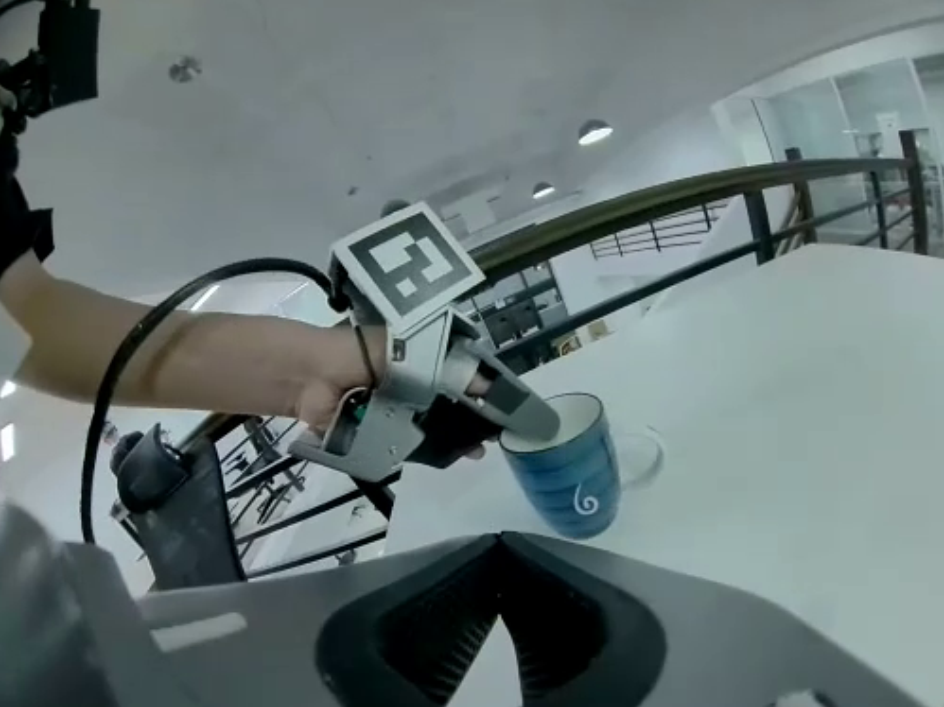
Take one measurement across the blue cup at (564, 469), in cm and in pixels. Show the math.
Real size ~ 7.0 cm
Edge pixels: (521, 490), (614, 447)
Apparent size = sqrt((614 - 521)**2 + (490 - 447)**2) = 102 px
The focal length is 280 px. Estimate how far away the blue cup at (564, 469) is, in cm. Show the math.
Depth = focal length * real size / apparent size = 280 * 7.0 / 102 = 19.2 cm
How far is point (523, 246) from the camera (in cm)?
57.8
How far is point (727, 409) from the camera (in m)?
0.25
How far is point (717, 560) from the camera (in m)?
0.15
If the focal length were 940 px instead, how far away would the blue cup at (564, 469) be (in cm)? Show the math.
Depth = focal length * real size / apparent size = 940 * 7.0 / 102 = 64.5 cm
